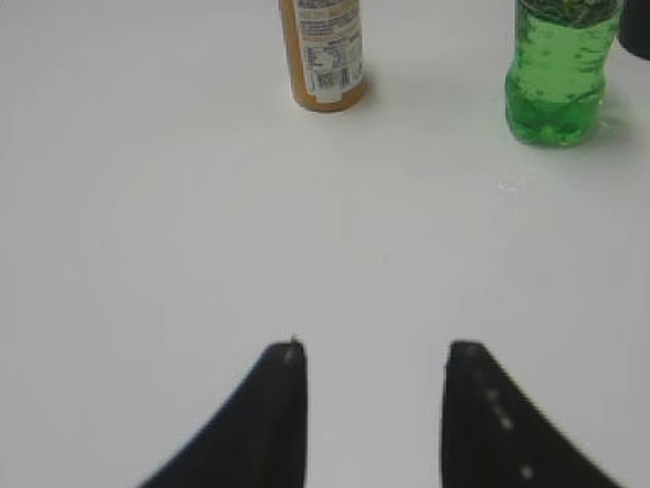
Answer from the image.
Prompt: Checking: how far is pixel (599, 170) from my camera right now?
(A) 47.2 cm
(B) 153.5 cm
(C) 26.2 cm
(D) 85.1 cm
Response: (A) 47.2 cm

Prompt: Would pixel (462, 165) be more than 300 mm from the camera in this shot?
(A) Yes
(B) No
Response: (A) Yes

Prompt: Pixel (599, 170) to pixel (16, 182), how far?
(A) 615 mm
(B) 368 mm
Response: (B) 368 mm

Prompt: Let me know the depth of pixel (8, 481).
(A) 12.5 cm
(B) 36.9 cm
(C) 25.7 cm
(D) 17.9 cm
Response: (B) 36.9 cm

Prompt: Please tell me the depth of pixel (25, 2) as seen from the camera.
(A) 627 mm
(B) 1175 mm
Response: (A) 627 mm

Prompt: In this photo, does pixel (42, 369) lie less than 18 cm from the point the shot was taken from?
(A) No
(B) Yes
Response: (A) No

